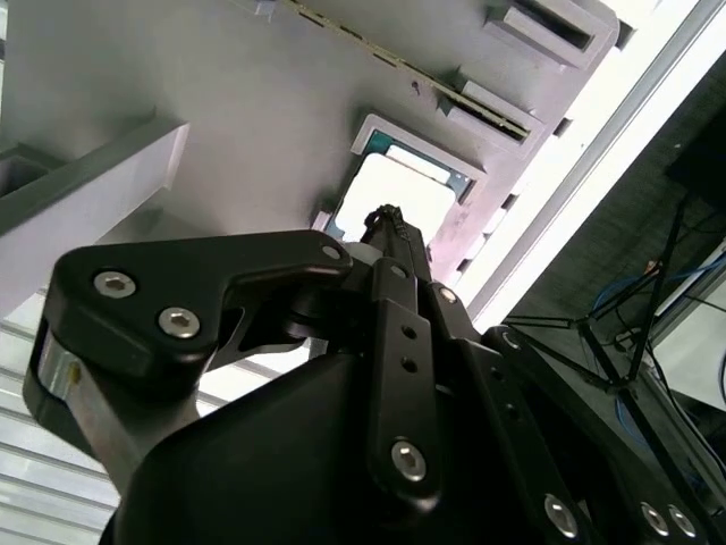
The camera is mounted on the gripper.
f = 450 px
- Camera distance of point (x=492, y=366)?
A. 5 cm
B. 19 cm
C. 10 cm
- C
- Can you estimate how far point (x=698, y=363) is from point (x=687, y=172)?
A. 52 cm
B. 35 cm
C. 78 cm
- A
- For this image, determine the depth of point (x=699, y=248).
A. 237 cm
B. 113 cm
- B
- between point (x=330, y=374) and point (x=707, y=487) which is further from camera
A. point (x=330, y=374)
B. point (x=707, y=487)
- B
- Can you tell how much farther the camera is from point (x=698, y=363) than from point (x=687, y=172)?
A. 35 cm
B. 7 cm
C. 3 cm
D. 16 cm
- D
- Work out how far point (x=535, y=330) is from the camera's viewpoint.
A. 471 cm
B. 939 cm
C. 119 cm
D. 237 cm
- C
